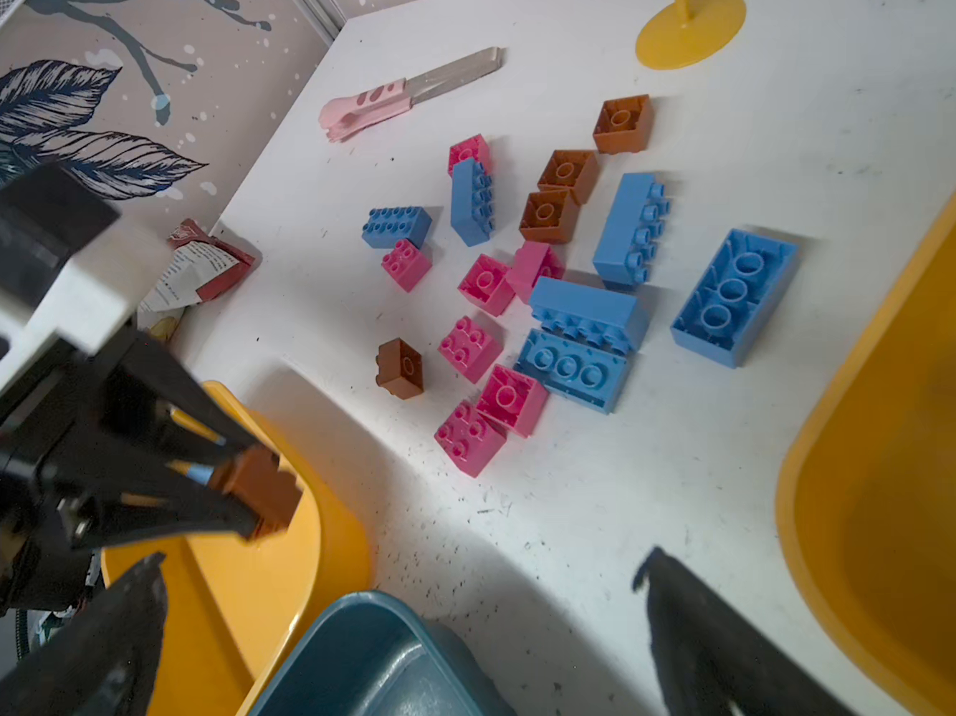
Query: Someone faces the lens and wants the pink brick at (469, 346). Starting from the blue brick at (727, 310), which way should they reach, their right or left?
Result: right
Query: Looking at a transparency of this image from its reverse side, is the brown-orange studded plastic brick at (626, 113) to the left or right?
Result: left
Query: In a horizontally mirrored copy of this shot, the brown-orange studded plastic brick at (626, 113) sits on which side of the pink brick at (469, 346), left or right?
Result: left
Query: If a vertical line through the gripper splits the frame and I delete the piece lacking the blue brick at (727, 310), is it the left or right piece that gets deleted?
Result: left
